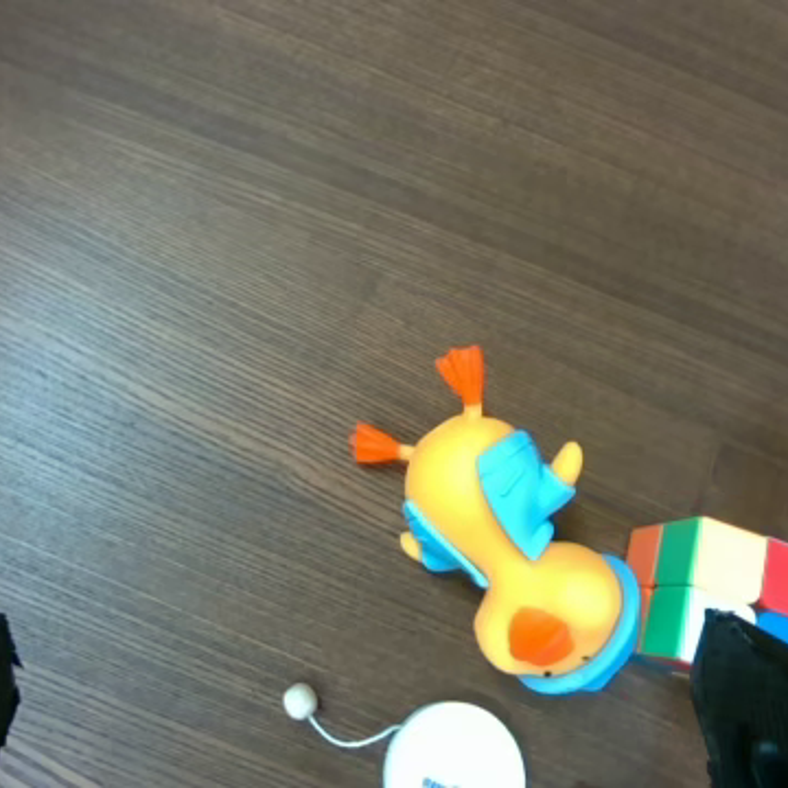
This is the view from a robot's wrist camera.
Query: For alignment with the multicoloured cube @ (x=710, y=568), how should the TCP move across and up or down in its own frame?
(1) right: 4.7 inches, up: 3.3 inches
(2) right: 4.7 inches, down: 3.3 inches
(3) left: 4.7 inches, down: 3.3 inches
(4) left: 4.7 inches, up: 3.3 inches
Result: 2
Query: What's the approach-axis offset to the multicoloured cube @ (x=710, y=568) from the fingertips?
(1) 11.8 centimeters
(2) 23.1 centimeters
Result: 1
